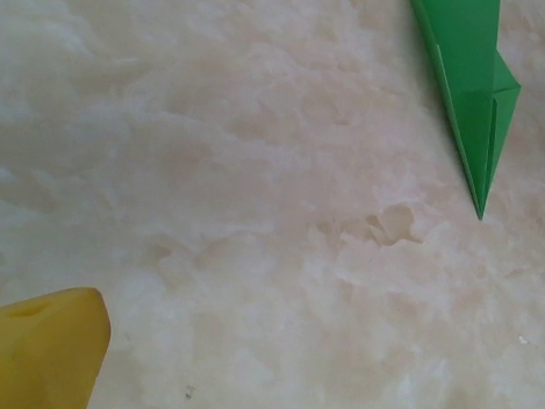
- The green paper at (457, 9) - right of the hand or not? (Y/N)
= Y
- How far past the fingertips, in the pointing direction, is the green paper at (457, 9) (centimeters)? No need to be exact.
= 31
